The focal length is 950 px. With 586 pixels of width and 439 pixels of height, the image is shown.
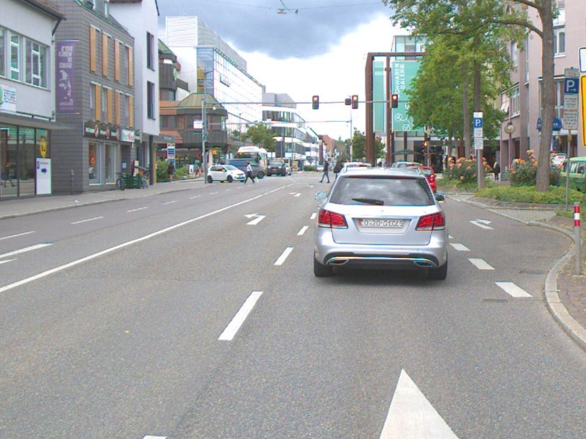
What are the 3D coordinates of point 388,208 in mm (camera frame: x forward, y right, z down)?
(11931, 1203, -128)

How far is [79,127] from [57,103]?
1540 millimetres

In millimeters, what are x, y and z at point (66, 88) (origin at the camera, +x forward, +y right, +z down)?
(44213, -10278, -5732)

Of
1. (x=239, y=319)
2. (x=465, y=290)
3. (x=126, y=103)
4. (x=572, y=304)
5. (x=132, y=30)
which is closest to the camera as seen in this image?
(x=239, y=319)

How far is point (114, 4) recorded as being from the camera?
205 ft

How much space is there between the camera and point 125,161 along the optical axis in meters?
59.1

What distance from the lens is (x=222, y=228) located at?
2221cm

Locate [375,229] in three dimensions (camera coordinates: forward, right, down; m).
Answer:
(11.97, 1.05, 0.12)

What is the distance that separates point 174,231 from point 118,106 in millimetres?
35260

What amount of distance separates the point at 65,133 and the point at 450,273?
127 ft

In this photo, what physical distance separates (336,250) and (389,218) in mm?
761

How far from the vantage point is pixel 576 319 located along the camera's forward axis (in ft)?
30.9

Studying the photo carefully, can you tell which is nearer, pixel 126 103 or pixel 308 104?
pixel 126 103

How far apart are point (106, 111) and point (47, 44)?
33.2 ft

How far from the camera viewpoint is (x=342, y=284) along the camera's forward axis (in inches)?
490

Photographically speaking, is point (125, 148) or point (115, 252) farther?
point (125, 148)

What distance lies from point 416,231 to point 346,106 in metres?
61.9

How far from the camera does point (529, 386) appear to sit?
6.76 m

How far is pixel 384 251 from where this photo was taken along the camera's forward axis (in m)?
11.9

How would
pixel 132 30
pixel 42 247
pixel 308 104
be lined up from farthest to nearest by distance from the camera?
pixel 308 104, pixel 132 30, pixel 42 247

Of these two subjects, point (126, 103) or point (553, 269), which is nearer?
point (553, 269)

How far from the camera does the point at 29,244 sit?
60.8ft

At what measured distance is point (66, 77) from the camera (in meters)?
44.2
